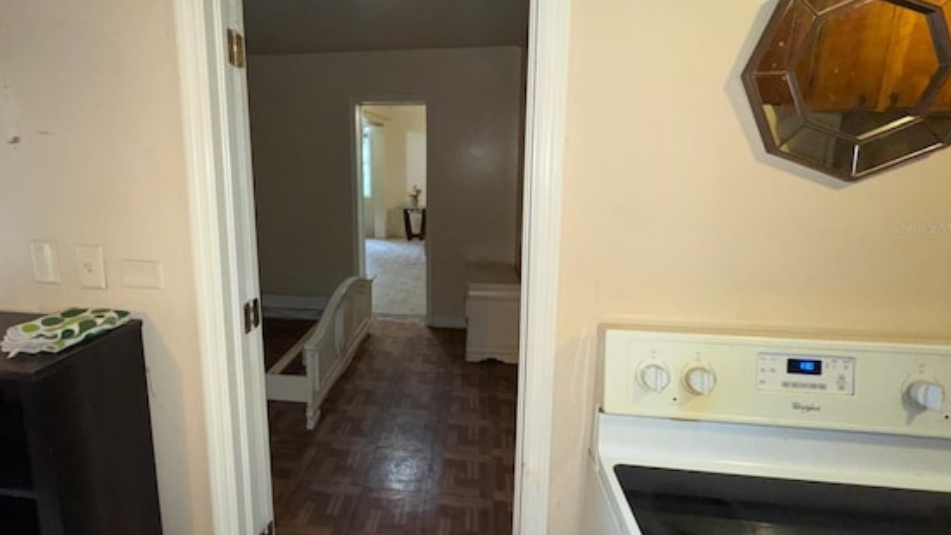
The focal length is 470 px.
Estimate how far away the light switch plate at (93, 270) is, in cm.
125.5
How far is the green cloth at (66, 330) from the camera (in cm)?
106.4
